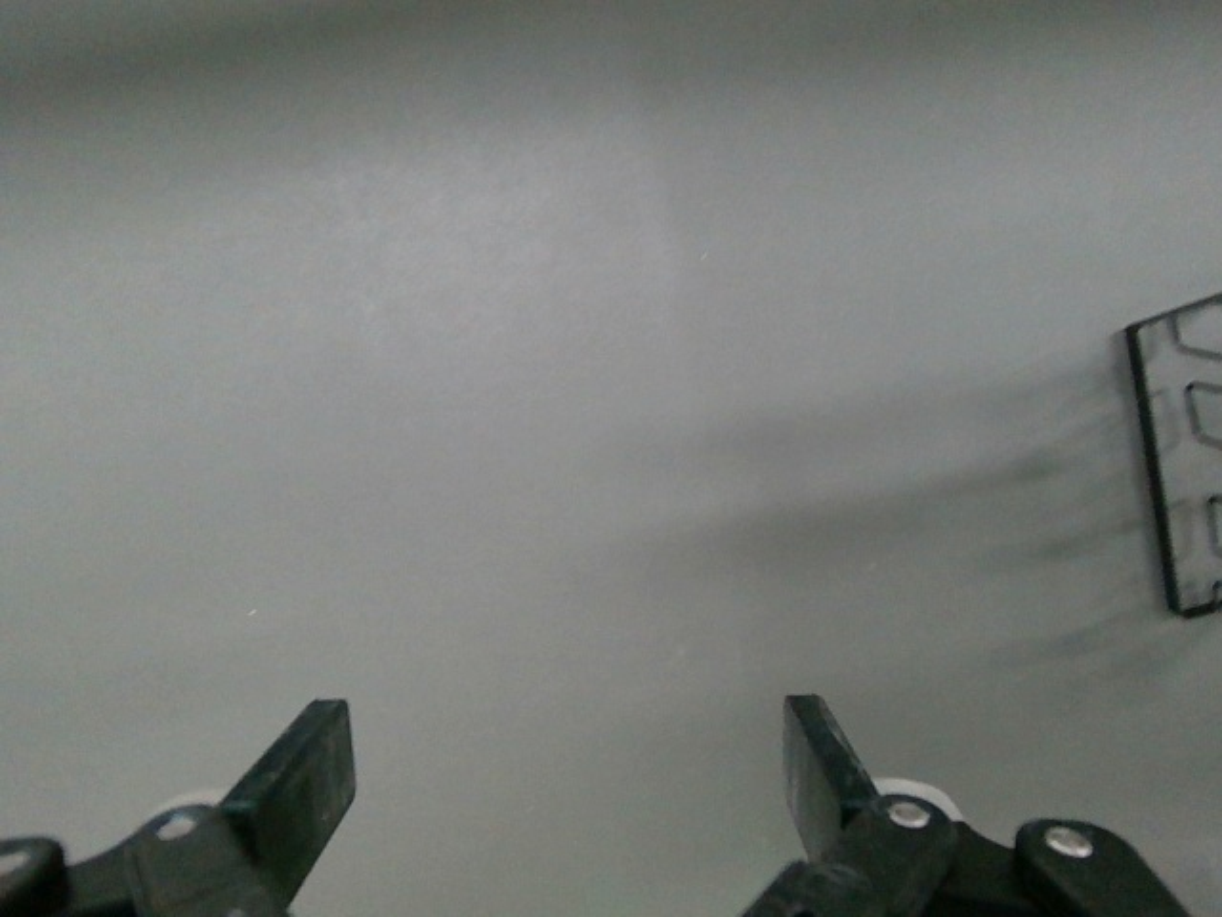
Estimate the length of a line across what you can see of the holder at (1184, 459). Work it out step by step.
Physical size ≈ 22.3 cm
Edges: (1173, 310), (1173, 612)
Size in the image = 612 − 310 = 302 px
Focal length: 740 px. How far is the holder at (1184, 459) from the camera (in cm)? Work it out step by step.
Depth = focal length × physical size / size in the image = 740 × 22.3 / 302 = 54.6 cm
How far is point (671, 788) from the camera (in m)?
0.586
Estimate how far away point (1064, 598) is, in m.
0.548
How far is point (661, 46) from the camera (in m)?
0.472
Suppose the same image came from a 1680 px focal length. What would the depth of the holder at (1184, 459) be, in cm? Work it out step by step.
Depth = focal length × physical size / size in the image = 1680 × 22.3 / 302 = 124.1 cm
